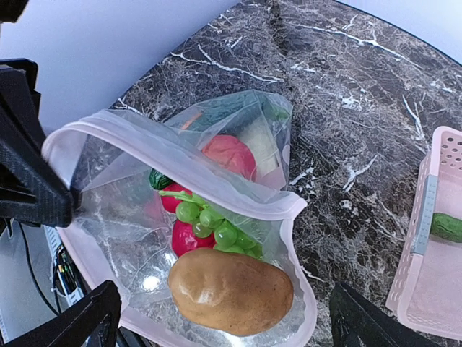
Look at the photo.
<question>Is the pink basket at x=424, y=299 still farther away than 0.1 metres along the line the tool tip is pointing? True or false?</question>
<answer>false</answer>
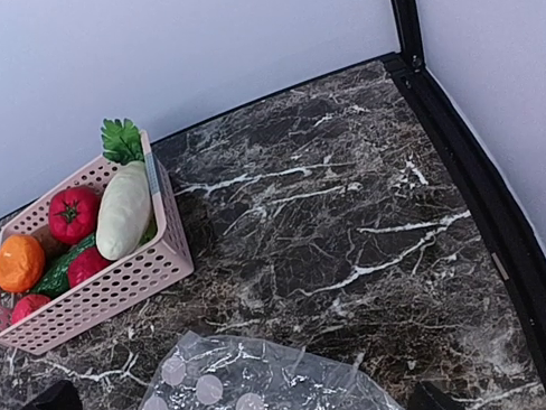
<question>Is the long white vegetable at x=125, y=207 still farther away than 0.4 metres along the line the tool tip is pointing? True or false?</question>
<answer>false</answer>
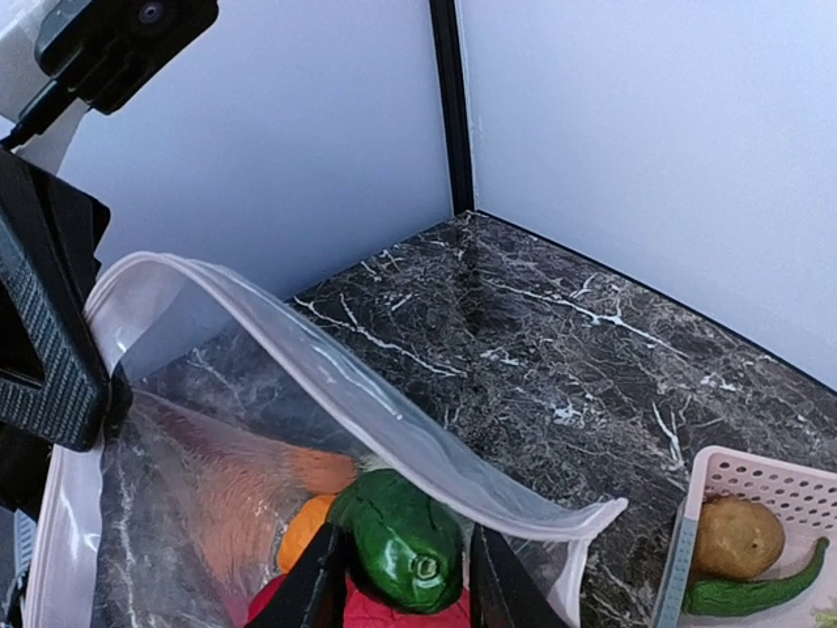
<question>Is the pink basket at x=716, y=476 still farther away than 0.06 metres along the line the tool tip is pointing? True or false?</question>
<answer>true</answer>
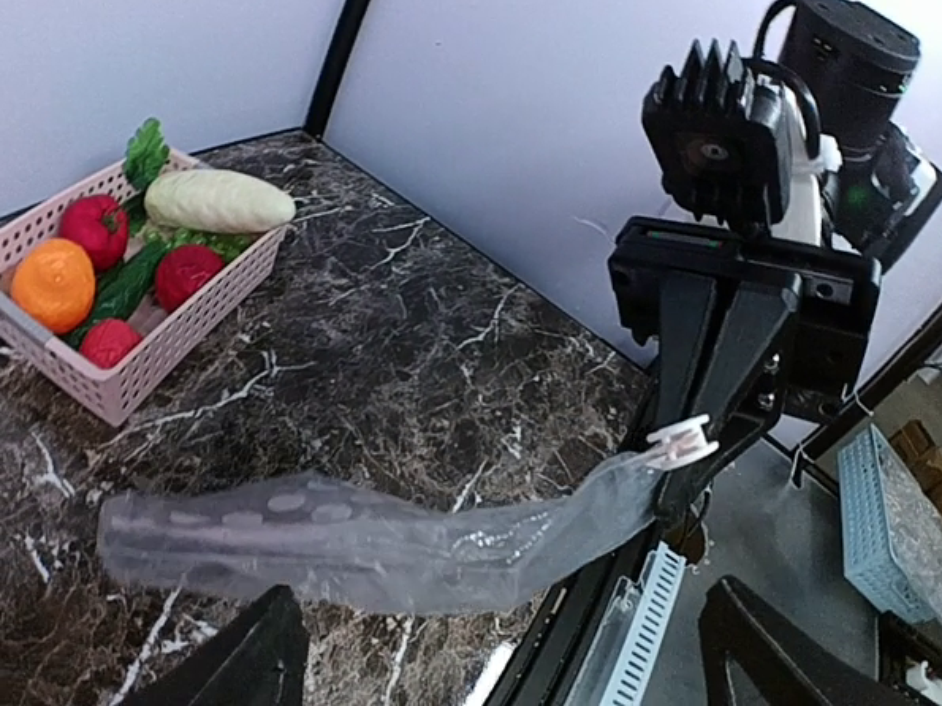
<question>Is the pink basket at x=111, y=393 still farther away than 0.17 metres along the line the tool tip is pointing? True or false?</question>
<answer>true</answer>
